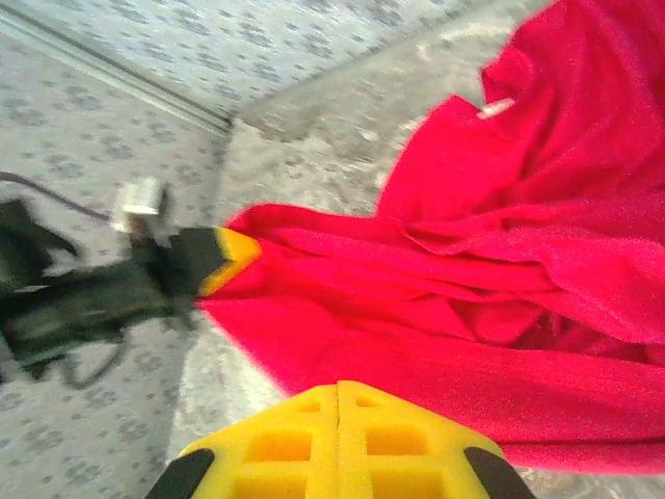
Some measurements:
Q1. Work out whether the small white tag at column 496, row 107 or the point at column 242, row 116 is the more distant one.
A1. The point at column 242, row 116.

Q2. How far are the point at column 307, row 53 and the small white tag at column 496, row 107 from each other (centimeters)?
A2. Approx. 32.0 centimetres.

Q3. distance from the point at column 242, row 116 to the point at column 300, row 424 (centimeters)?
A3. Approx. 72.9 centimetres.

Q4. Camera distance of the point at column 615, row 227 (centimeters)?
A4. Approx. 27.3 centimetres.

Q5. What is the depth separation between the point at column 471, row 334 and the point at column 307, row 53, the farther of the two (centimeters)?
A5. Approx. 26.4 centimetres.

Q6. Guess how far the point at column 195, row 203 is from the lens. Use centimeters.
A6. Approx. 77.9 centimetres.

